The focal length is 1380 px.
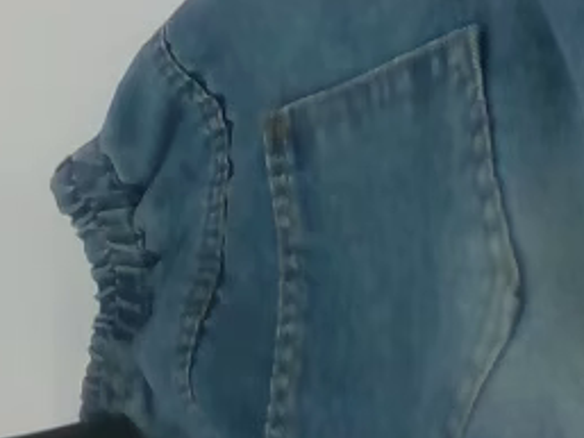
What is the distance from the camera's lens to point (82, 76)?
0.638m

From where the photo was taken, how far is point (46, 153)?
0.695m

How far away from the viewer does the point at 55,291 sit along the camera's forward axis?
0.700 m

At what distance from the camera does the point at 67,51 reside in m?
0.655
